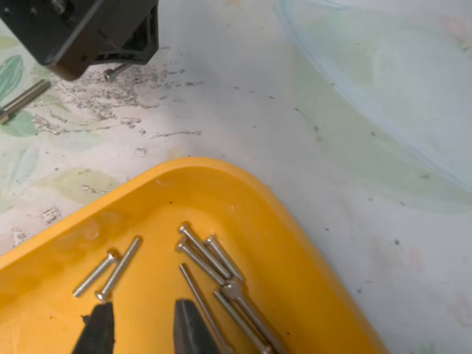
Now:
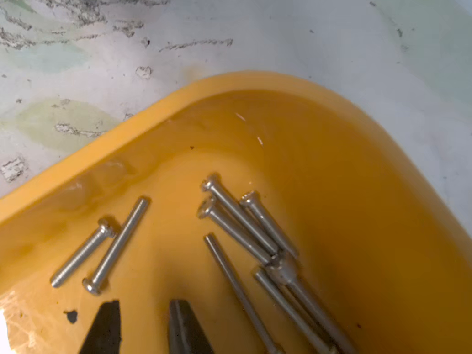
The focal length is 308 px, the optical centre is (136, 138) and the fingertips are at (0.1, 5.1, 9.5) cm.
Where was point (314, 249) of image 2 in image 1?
[254, 277]
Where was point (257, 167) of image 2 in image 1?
[215, 218]
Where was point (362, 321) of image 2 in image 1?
[290, 330]
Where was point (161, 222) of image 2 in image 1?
[149, 254]
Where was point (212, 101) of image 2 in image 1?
[179, 172]
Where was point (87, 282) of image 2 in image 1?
[98, 293]
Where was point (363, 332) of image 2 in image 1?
[291, 338]
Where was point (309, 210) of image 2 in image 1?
[248, 246]
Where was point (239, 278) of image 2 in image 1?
[202, 295]
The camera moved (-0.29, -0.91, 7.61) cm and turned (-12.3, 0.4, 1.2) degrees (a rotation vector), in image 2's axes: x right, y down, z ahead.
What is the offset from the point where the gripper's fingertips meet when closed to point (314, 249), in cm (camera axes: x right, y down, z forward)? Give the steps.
Match in image 1: (254, 277)
Lens distortion: small
Corrected for the turn = (254, 277) rotated by (12.3, -0.4, -1.2) degrees = (246, 201)
Disparity in x = 246 - 314 = -68 px
Pixels from centre = 246 - 136 = 110 px
Depth = (focal length * move right - pixels from centre * move ahead) / disparity = (308 * (-0.29) - 110 * 7.61) / (-68) = (-89.32 - 837.1) / (-68) = -926.42 / (-68) = 13.6 cm
Right of the camera ~ 7.8 cm
Down from the camera ~ 4.6 cm
From the fingertips = (right, down, depth) - fingertips = (7.8, 4.6, 13.6) - (0.1, 5.1, 9.5) = (7.7, -0.5, 4.1) cm
Would closing now pinch that exact spot? no
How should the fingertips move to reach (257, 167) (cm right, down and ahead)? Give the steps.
Match in image 1: (215, 218)
Lens distortion: small
Corrected for the turn = (215, 218) rotated by (12.3, -0.4, -1.2) degrees = (211, 149)
Disparity in x = 211 - 257 = -46 px
Pixels from centre = 211 - 136 = 75 px
Depth = (focal length * move right - pixels from centre * move ahead) / disparity = (308 * (-0.29) - 75 * 7.61) / (-46) = (-89.32 - 570.75) / (-46) = -660.07 / (-46) = 14.3 cm
Right of the camera = (x - centre x) * depth / focal length = (257 - 136) * 14.3 / 308 = 5.6 cm
Down from the camera = (y - centre y) * depth / focal length = (167 - 138) * 14.3 / 308 = 1.3 cm
From the fingertips = (right, down, depth) - fingertips = (5.6, 1.3, 14.3) - (0.1, 5.1, 9.5) = (5.5, -3.8, 4.8) cm
Would closing now pinch that exact spot? no
